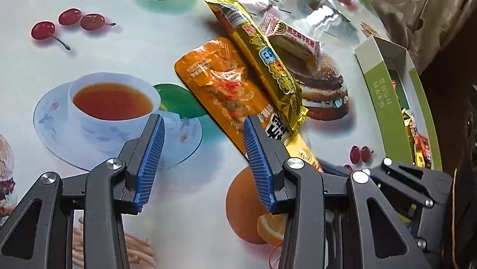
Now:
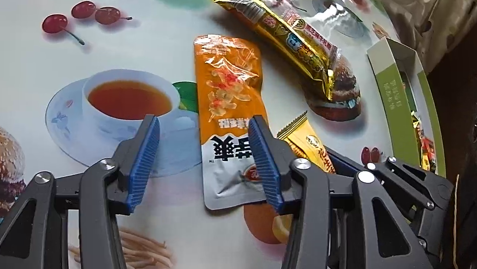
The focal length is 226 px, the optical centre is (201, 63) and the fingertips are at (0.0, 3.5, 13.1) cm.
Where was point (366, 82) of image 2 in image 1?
[354, 81]
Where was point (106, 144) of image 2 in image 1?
[90, 143]
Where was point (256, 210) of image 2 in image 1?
[240, 209]
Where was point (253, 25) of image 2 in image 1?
[232, 30]
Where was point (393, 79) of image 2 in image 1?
[382, 77]
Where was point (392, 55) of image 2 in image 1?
[380, 52]
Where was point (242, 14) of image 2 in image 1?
[226, 18]
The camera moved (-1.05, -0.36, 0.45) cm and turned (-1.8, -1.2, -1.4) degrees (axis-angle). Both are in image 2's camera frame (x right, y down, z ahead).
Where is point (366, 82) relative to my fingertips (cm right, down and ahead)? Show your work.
Same point in image 1: (354, 81)
Lens distortion: too large to triangulate
Depth ≈ 21.9 cm
Right of the camera ≈ 19.9 cm
Down from the camera ≈ 2.4 cm
Offset = (right, down, depth) − fingertips = (19.9, 2.4, 21.9) − (0.0, 3.5, 13.1) = (19.9, -1.1, 8.8) cm
Between the fingers? no
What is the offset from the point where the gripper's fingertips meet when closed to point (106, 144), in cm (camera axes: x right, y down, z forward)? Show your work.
Same point in image 1: (90, 143)
Lens distortion: too large to triangulate
Depth ≈ 11.6 cm
Right of the camera ≈ -5.5 cm
Down from the camera ≈ 4.7 cm
Offset = (right, down, depth) − fingertips = (-5.5, 4.7, 11.6) − (0.0, 3.5, 13.1) = (-5.5, 1.2, -1.5) cm
Between the fingers? no
